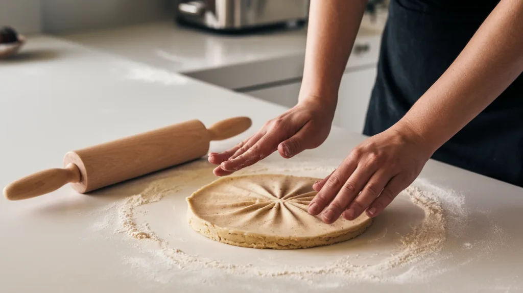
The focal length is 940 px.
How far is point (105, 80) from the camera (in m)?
1.744
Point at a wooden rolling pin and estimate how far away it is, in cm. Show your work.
Position in the image: (127, 159)
Edges: (3, 194), (251, 121)
Span in pixels = sqrt((251 - 3)**2 + (194 - 121)**2) = 259 px
Real span ~ 34.6 cm
Depth = focal length * real span / span in pixels = 940 * 34.6 / 259 = 125.6 cm
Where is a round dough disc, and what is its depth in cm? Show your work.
Position in the image: (265, 213)
Edges: (189, 204), (367, 226)
Span in pixels = sqrt((367 - 189)**2 + (226 - 204)**2) = 179 px
Real span ~ 22.2 cm
Depth = focal length * real span / span in pixels = 940 * 22.2 / 179 = 116.6 cm
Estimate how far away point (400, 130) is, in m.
1.177
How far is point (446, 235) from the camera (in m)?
1.148
